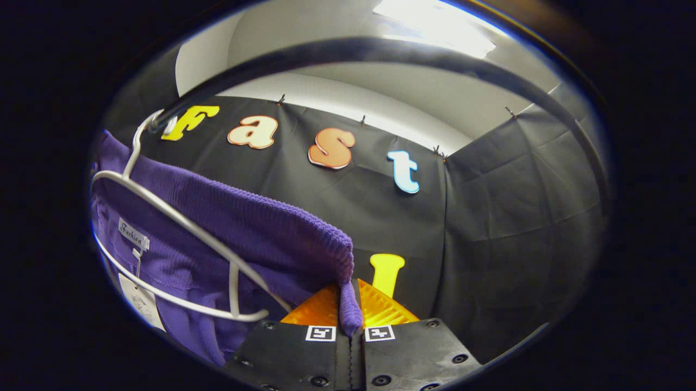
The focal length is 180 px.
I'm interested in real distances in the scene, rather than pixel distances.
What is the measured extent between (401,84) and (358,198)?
1.709 meters

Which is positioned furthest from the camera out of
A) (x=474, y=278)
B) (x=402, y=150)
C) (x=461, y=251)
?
(x=402, y=150)

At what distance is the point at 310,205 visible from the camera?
24.03 inches

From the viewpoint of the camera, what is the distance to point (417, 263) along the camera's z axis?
64.6cm

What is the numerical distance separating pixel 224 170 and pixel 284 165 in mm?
250

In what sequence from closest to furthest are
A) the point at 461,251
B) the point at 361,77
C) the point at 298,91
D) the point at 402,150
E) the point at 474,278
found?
the point at 474,278, the point at 461,251, the point at 402,150, the point at 298,91, the point at 361,77

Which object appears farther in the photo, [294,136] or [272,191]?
[294,136]

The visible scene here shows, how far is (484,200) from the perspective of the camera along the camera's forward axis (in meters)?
0.670

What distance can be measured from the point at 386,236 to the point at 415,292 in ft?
1.006

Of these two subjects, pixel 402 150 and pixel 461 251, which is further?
pixel 402 150

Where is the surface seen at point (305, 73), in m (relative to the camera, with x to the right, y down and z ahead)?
(-0.494, -1.630, 1.427)

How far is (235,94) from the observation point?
0.843m

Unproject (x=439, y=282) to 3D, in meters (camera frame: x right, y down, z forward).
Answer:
(0.416, 0.432, 0.645)

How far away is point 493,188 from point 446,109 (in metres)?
1.616

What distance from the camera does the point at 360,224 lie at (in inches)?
25.12

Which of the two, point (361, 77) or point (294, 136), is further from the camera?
point (361, 77)

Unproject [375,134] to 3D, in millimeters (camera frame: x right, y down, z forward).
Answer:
(145, -412, 908)

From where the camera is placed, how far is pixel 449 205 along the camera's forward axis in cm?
85.2

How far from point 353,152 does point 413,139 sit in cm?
64.6

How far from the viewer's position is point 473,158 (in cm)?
82.5

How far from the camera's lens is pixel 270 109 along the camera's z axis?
75.6 centimetres

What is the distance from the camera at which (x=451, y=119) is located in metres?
1.740

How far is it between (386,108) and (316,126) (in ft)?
3.599
